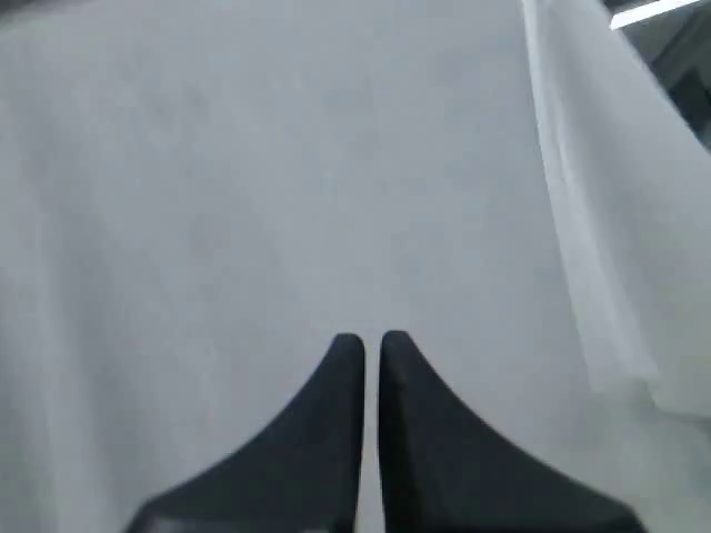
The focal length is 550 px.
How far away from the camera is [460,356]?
2.060ft

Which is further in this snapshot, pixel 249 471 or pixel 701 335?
pixel 701 335

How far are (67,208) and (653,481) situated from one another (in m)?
0.732

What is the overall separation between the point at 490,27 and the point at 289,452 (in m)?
0.556

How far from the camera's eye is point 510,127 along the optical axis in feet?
1.860

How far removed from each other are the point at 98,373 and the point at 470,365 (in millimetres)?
403

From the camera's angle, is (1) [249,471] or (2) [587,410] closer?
(1) [249,471]

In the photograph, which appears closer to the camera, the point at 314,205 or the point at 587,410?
the point at 314,205

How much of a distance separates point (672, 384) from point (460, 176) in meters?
0.334

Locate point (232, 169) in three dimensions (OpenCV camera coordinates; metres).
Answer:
(-0.128, -0.080, 0.578)

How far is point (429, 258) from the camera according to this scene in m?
0.589

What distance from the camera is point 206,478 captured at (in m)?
0.061

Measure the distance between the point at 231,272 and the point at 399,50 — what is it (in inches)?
11.36

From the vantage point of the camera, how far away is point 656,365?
60.4 centimetres

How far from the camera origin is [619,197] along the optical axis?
1.744 ft

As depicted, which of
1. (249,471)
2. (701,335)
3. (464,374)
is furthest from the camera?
(464,374)

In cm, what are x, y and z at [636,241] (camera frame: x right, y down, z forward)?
(27.9, -0.3, 54.7)

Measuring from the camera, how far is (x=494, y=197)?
0.581 meters

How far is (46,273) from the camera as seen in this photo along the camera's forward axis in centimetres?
57.8

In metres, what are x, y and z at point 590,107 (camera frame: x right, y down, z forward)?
(0.215, -0.125, 0.502)

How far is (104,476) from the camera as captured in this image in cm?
56.6

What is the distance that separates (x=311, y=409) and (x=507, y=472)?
1.19 inches

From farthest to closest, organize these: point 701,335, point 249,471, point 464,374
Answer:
point 464,374 > point 701,335 > point 249,471
